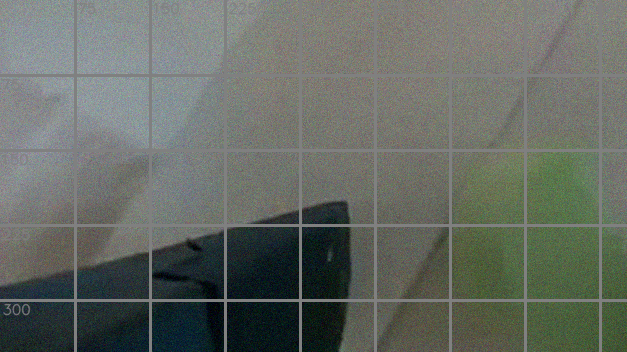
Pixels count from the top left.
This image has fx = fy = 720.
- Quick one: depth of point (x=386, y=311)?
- I'd say 11.7cm.
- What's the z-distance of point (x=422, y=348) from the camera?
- I'd say 11.7cm.
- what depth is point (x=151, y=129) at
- I'd estimate 11.6cm.
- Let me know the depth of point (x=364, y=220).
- 11.7cm, roughly.
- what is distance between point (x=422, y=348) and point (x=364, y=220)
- I get 2.3cm.
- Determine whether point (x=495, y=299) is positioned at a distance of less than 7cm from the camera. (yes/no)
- no
